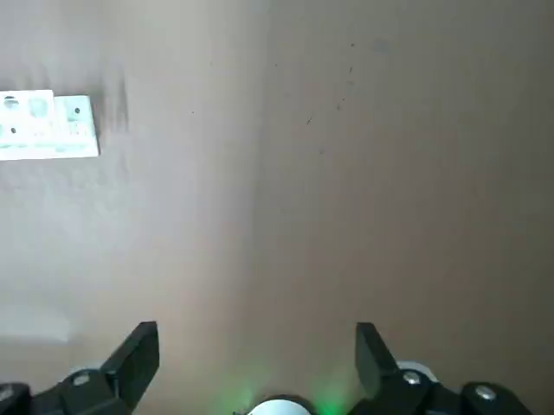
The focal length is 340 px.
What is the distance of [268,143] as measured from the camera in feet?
1.840

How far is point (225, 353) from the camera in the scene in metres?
0.665

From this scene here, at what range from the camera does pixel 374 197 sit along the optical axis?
577 millimetres

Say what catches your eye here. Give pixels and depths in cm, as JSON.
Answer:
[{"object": "rack", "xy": [48, 126], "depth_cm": 47.8}]

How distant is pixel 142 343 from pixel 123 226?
1.760 ft

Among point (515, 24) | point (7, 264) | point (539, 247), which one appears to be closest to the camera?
point (515, 24)

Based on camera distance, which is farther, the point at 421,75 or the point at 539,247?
the point at 539,247

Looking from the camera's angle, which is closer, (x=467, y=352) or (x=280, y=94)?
(x=280, y=94)

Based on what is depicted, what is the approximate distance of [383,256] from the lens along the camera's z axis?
1.977ft

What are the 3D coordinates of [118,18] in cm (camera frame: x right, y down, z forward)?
(-25.1, -29.9, 52.1)

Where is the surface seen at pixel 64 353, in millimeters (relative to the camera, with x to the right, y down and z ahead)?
(-436, 295, 679)

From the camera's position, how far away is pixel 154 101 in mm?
550

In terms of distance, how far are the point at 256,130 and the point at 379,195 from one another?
236mm

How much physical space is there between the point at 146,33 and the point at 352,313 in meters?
0.599

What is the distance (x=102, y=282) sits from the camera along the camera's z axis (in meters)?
0.636

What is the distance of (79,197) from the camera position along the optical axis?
595mm

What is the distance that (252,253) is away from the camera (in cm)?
61.0

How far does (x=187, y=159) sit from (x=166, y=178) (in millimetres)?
51
